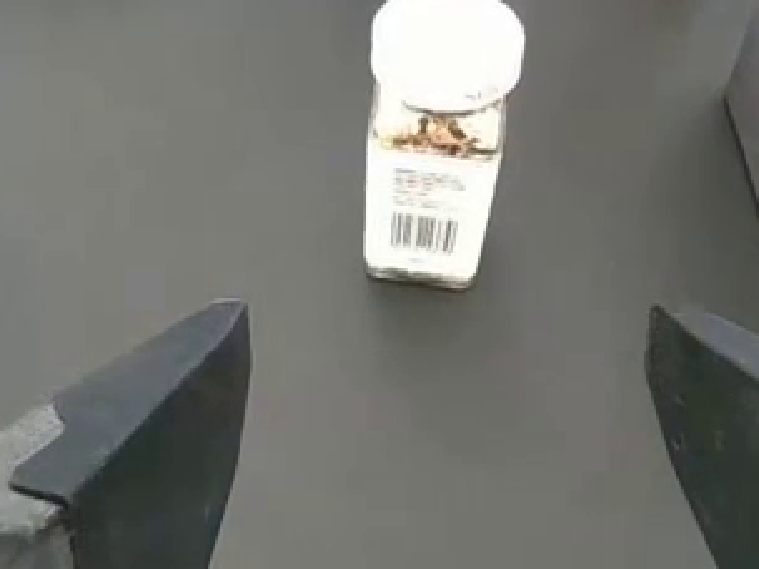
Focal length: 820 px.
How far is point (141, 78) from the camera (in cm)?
37.6
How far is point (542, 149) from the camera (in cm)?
35.7
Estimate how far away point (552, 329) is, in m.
0.299
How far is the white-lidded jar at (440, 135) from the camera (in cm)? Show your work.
Physical span ≈ 4.1 cm
Endpoints: (370, 133), (502, 138)
Span in pixels = √((502 − 370)² + (138 − 133)²) = 132 px
Depth = focal length × physical span ÷ span in pixels = 820 × 4.1 ÷ 132 = 25.5 cm
